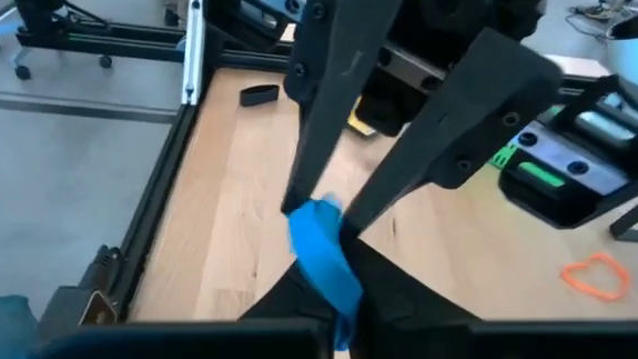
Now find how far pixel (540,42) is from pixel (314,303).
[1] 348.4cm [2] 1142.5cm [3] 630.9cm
[1]

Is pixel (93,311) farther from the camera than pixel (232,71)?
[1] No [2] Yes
[1]

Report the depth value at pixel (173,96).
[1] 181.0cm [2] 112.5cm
[1]

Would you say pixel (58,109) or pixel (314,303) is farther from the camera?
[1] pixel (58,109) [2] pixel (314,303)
[1]

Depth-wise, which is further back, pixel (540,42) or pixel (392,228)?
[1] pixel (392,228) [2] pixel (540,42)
[2]

